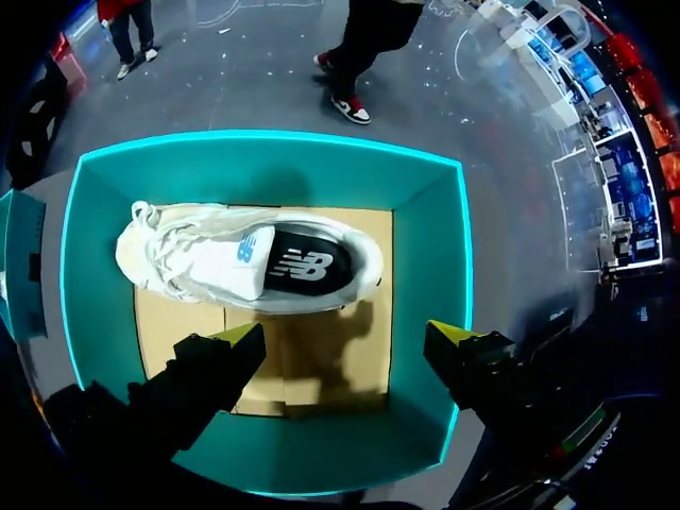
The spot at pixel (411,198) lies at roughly 241 mm from the camera.
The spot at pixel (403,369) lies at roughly 235 mm from the camera.
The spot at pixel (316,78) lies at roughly 307 mm from the camera.
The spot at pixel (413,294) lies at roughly 233 mm from the camera.
